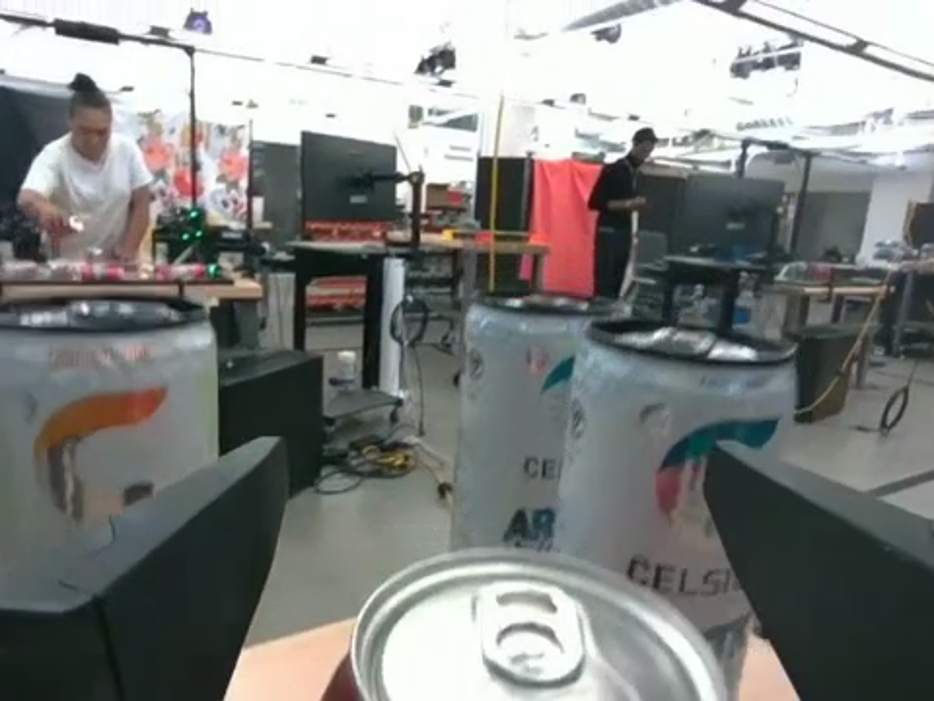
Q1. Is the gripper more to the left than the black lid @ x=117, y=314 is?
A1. no

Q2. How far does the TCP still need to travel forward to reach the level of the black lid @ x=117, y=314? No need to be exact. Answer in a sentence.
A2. Looking down the gripper's axis, the fingertips are behind the black lid @ x=117, y=314 by 5 cm.

